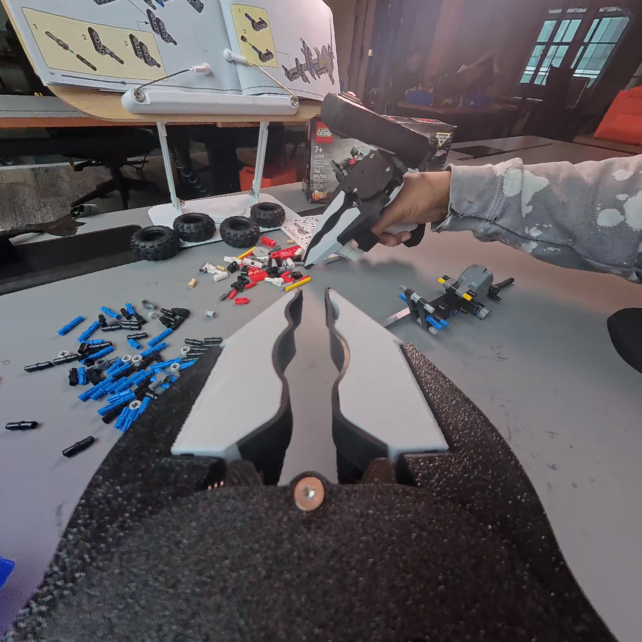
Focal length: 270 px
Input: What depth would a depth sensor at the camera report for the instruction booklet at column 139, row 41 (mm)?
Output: 280 mm.
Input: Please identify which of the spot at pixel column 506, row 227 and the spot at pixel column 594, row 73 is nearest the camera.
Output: The spot at pixel column 506, row 227.
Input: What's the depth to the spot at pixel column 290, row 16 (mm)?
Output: 352 mm.
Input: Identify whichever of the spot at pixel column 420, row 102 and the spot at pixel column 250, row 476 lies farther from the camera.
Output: The spot at pixel column 420, row 102.
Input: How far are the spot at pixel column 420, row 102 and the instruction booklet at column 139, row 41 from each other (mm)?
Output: 3366 mm.
